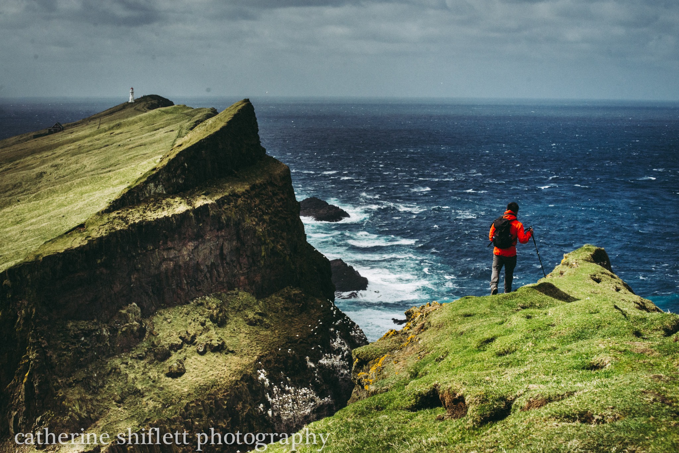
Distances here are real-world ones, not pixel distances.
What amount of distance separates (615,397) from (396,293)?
157 ft

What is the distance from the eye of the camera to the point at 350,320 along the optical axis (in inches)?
1784

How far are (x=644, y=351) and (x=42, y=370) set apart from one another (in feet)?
119

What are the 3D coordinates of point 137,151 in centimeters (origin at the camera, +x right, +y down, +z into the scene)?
(-2673, -987, 5953)

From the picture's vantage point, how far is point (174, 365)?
119ft

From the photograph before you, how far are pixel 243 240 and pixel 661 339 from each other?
35.8 metres

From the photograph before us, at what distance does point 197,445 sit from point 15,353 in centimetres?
1454

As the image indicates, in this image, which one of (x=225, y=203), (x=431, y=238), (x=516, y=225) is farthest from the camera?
(x=431, y=238)

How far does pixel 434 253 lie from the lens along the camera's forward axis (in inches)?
2805

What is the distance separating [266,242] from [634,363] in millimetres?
36348

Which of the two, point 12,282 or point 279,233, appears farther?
point 279,233

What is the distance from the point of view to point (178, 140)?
58406 millimetres

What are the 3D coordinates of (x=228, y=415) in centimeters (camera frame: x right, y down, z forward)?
(-867, 1474, 3509)

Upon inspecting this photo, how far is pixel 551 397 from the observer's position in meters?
12.7

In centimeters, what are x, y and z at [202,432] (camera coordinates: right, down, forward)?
(-1032, 1548, 3378)

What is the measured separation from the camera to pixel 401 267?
66.2m

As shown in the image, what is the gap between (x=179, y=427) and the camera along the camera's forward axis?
3338 centimetres

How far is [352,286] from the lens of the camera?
60281 millimetres

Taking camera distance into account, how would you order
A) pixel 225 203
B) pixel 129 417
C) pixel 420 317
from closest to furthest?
pixel 420 317 < pixel 129 417 < pixel 225 203

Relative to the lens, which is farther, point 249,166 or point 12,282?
point 249,166

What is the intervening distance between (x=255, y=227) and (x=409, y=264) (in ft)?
97.9

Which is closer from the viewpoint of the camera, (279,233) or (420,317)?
(420,317)

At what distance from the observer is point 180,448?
32.9 m
